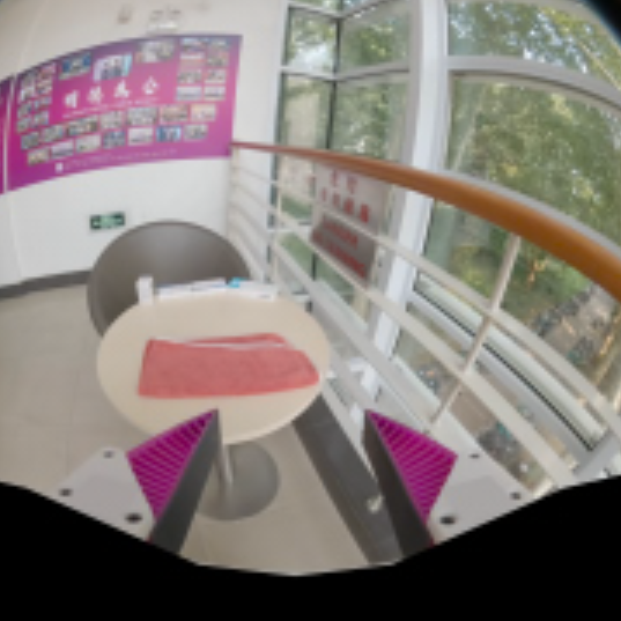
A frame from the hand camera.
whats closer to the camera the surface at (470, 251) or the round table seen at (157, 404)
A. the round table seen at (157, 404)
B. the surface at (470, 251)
A
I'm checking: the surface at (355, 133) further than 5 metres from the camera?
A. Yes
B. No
B
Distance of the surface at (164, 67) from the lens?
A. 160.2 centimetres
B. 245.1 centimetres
A
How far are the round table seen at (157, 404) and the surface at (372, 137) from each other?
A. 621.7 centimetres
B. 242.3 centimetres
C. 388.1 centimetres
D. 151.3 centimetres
B
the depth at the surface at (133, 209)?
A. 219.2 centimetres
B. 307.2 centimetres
A
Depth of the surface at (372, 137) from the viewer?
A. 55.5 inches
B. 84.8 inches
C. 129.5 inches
B
